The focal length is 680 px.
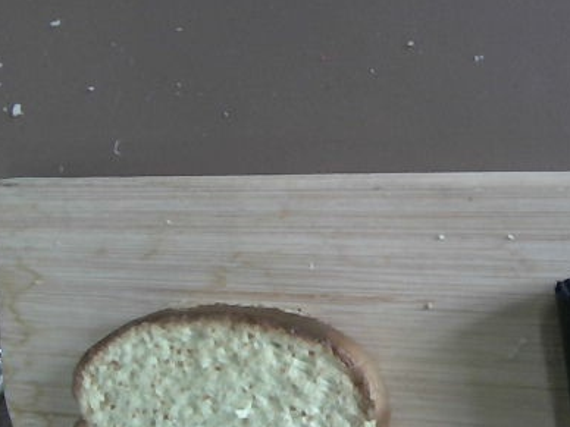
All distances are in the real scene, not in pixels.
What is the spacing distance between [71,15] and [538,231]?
18.4 cm

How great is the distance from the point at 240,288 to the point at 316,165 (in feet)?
0.162

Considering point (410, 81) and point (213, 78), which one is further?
point (213, 78)

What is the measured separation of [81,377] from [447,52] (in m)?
0.161

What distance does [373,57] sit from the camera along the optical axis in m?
0.225

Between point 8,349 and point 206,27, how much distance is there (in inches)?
5.49

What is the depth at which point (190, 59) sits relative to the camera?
0.246 m

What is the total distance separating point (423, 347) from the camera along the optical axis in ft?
0.693

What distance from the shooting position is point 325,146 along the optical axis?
0.233 metres

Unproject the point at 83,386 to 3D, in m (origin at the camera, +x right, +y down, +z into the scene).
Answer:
(-0.067, 0.058, 0.233)

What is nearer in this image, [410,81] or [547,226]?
[547,226]

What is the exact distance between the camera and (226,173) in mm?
245

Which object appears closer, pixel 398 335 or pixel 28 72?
pixel 398 335

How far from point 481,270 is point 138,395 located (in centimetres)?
11.8

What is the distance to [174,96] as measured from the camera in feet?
0.817

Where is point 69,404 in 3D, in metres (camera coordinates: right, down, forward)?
(-0.078, 0.070, 0.255)

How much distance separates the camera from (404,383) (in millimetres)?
215

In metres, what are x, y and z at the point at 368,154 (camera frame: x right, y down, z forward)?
(0.028, -0.020, 0.228)

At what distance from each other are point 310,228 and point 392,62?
2.42 inches

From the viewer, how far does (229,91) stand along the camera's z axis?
0.794 feet

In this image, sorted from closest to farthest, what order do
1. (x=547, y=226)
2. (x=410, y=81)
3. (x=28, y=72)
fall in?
(x=547, y=226), (x=410, y=81), (x=28, y=72)

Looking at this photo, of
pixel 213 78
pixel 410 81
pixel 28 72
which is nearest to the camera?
pixel 410 81

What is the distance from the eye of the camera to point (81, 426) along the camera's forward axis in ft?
0.771
